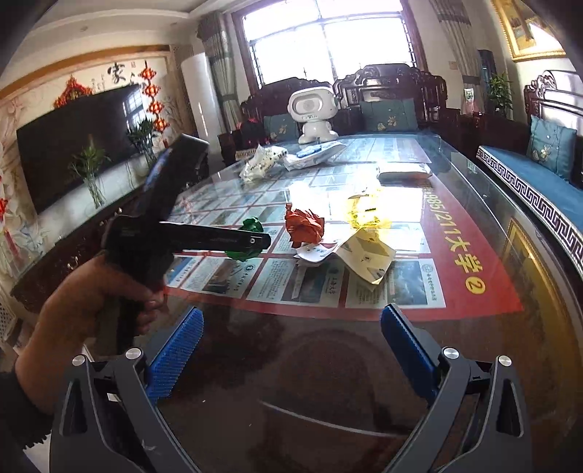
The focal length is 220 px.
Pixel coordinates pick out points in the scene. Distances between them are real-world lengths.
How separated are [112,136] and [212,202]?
6.471ft

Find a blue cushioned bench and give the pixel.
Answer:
(528, 175)

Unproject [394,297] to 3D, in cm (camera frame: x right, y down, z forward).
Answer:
(9.7, 5.0, 18.9)

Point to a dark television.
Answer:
(77, 146)

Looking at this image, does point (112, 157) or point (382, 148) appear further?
point (112, 157)

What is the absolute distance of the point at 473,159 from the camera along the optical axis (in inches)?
42.06

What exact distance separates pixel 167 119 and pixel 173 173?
2.65m

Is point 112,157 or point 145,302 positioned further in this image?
point 112,157

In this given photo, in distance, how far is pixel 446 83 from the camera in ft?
4.15

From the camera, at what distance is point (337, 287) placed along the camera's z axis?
8.60 inches

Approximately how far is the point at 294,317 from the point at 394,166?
428 mm

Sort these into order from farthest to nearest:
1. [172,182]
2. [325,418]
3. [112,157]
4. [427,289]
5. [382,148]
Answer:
[112,157], [382,148], [427,289], [172,182], [325,418]

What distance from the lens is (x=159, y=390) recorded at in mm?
60

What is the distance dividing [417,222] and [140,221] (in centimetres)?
32.4

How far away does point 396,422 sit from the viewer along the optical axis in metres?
0.10

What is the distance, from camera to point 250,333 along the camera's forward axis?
7.53 inches

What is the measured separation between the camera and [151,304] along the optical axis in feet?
0.55

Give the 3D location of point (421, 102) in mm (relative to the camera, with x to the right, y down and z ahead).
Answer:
(1181, -1290, 1465)

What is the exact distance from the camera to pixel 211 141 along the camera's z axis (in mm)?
2268
